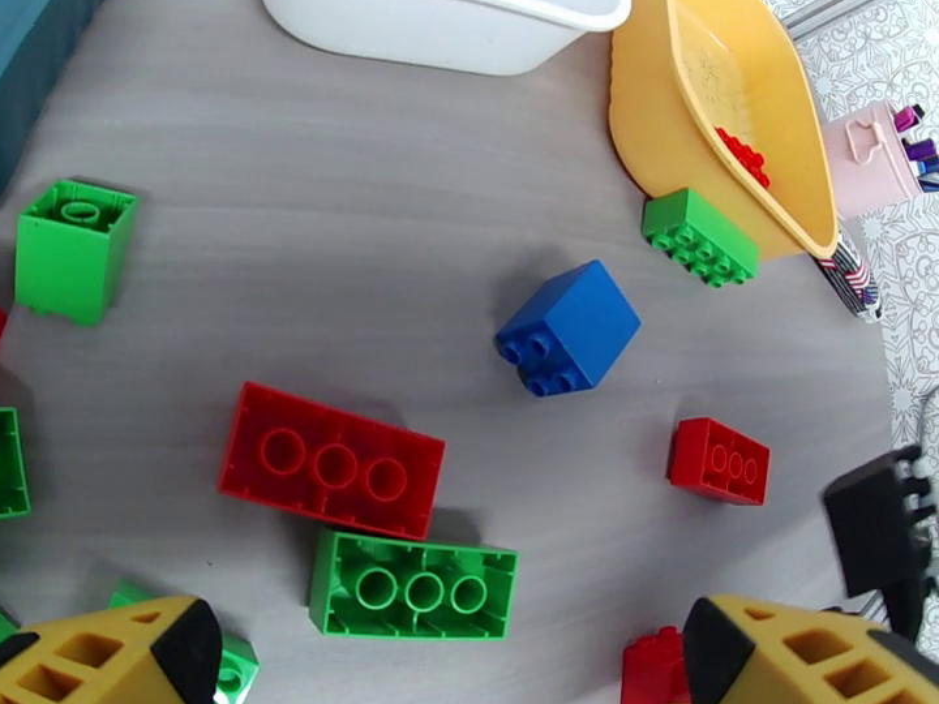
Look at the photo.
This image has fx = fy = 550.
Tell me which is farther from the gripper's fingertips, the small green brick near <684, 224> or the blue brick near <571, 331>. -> small green brick
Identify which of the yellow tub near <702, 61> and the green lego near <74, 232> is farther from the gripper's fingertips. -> yellow tub
